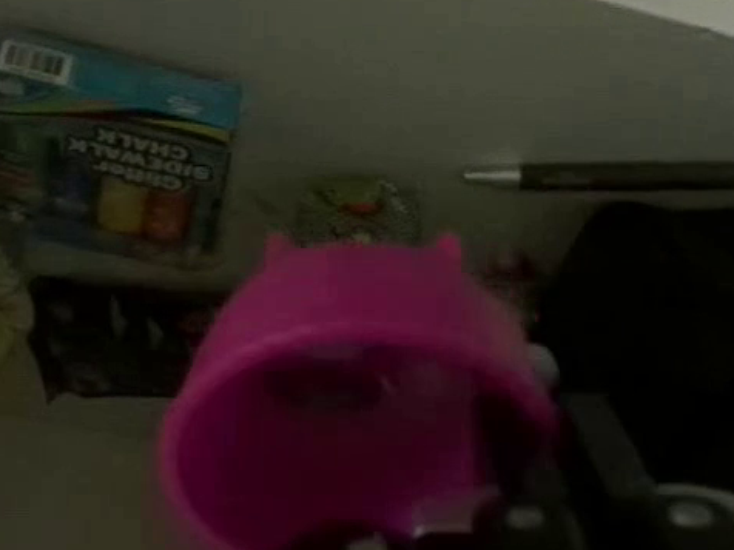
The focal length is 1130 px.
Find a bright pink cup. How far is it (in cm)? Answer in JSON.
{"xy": [299, 412], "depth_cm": 19.5}
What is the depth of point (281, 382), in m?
0.20
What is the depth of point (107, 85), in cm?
41.0
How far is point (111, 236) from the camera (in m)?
0.47
